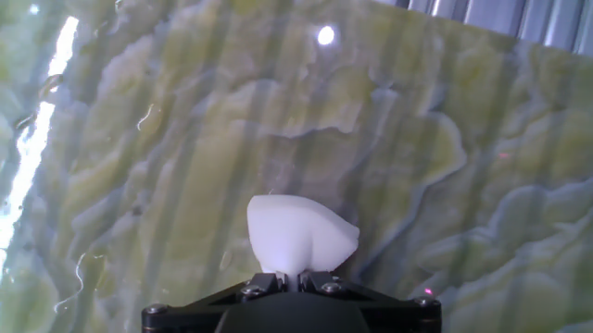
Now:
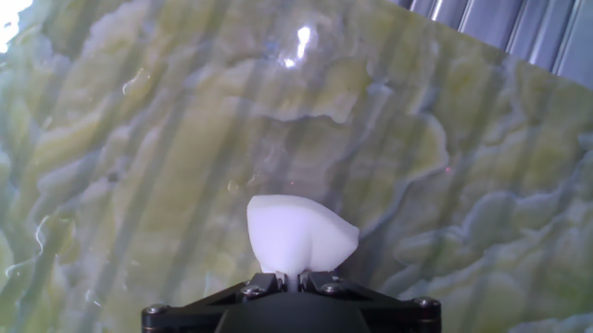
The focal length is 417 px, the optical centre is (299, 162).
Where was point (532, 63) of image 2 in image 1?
[547, 45]
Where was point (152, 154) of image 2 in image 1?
[169, 184]
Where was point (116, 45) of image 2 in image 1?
[126, 86]
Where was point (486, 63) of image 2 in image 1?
[496, 52]
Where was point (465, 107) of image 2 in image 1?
[478, 101]
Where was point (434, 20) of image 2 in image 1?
[434, 15]
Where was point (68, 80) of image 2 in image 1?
[87, 125]
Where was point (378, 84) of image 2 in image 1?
[382, 89]
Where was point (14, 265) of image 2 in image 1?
[60, 301]
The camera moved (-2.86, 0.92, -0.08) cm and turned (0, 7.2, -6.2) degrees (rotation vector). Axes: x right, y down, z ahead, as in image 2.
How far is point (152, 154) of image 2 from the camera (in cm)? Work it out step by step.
In image 1: (169, 184)
Lens distortion: small
With the camera's turn undone = (169, 184) rotated by (0, -7.2, 6.2) degrees = (107, 167)
Disparity in x = 107 − 152 = -45 px
Pixels from centre = 107 − 299 = -192 px
Depth = (focal length × move right − pixels from centre × move ahead) / disparity = (417 × (-2.86) − (-192) × (-0.08)) / (-45) = (-1192.62 − 15.36) / (-45) = -1207.98 / (-45) = 26.8 cm
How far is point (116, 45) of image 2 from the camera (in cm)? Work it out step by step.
In image 1: (126, 86)
Lens distortion: small
With the camera's turn undone = (126, 86) rotated by (0, -7.2, 6.2) degrees = (71, 59)
Disparity in x = 71 − 116 = -45 px
Pixels from centre = 71 − 299 = -228 px
Depth = (focal length × move right − pixels from centre × move ahead) / disparity = (417 × (-2.86) − (-228) × (-0.08)) / (-45) = (-1192.62 − 18.24) / (-45) = -1210.86 / (-45) = 26.9 cm
